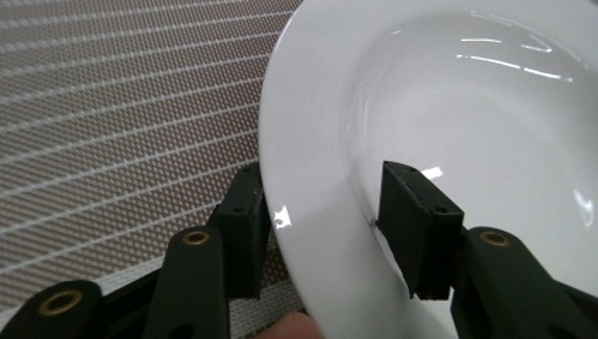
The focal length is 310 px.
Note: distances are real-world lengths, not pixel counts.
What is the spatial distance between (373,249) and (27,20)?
0.165m

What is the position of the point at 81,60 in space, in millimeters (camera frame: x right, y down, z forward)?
(-91, -46, 126)

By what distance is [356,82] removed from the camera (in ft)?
0.346

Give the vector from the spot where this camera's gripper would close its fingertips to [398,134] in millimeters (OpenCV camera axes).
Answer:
(31, -22, 13)

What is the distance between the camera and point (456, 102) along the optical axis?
0.481 ft

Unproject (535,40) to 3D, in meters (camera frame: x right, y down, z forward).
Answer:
(0.115, -0.063, 0.148)

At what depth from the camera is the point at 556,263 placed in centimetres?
12.1

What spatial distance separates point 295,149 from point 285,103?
0.014 meters

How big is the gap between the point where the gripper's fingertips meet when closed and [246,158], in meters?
0.035

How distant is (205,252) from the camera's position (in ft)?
0.206

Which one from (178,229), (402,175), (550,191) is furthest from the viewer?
(550,191)

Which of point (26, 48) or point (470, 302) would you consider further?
point (26, 48)

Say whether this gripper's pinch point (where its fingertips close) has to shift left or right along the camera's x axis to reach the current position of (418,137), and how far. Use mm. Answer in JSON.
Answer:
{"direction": "right", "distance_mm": 41}

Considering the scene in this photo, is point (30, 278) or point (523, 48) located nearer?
point (30, 278)

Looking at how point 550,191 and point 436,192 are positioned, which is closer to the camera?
point 436,192

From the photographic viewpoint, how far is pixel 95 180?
0.109 meters

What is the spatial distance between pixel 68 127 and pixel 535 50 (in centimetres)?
21.1

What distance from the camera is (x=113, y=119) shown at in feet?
0.391

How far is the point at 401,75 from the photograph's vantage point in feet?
0.440

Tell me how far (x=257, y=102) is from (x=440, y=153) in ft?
0.270

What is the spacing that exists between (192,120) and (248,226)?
7.3cm

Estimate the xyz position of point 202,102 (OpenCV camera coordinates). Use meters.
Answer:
(-0.041, -0.029, 0.130)

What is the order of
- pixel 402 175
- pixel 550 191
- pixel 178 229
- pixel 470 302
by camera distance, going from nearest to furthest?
pixel 470 302 → pixel 402 175 → pixel 178 229 → pixel 550 191

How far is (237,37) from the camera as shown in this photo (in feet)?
0.485

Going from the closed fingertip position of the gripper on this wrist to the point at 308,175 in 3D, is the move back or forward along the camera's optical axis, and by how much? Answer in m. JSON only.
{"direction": "back", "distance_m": 0.034}

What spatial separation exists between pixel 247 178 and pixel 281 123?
18mm

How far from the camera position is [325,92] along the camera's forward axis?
0.093 m
